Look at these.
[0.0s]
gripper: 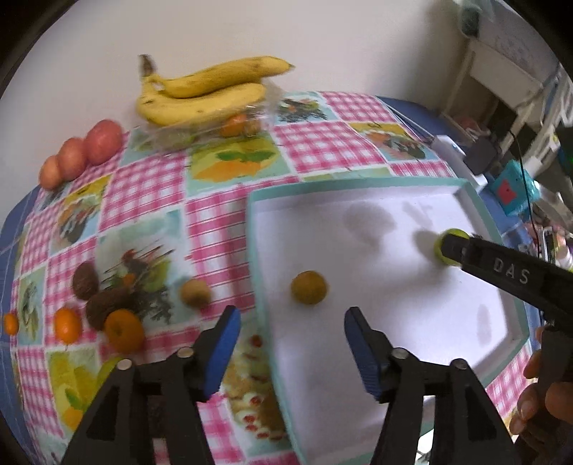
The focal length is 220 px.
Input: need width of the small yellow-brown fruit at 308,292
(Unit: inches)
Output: ~1.1in
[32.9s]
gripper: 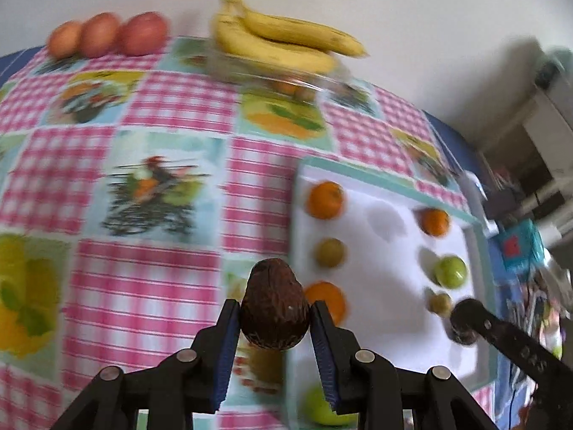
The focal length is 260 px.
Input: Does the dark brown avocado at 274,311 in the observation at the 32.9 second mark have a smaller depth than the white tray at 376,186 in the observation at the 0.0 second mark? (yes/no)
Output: yes
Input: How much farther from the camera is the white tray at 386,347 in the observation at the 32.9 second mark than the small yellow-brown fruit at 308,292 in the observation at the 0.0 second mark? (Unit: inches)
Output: 2.2in
